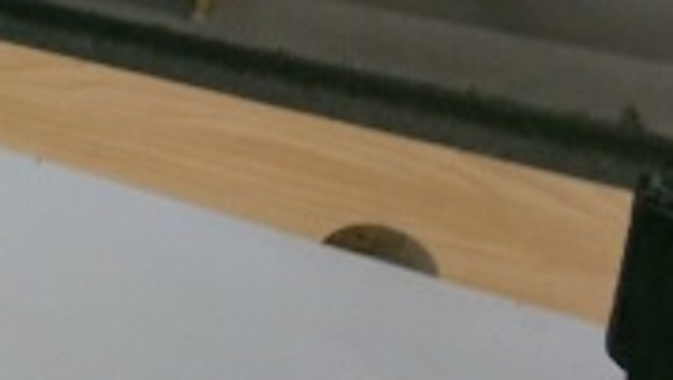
What depth would a depth sensor at the camera report for the surface at (280, 329)? No need to be exact. Write numbers in words. -> Twelve inches
Depth estimate for the surface at (483, 122), please. No need to be exact. Write numbers in words. -> Fifty-five inches
Please give distance of the surface at (483, 122) from the surface at (159, 227). No need to be exact. Write numbers in words. -> Forty-four inches
Tell me if the surface at (310, 216) is beyond 20 inches from the camera. -> Nope
Checking: how far is the surface at (103, 201) from my camera right now? No need to be exact. Write numbers in words. -> Thirteen inches
Which is farther out, the surface at (159, 227) or the surface at (614, 20)? -> The surface at (614, 20)
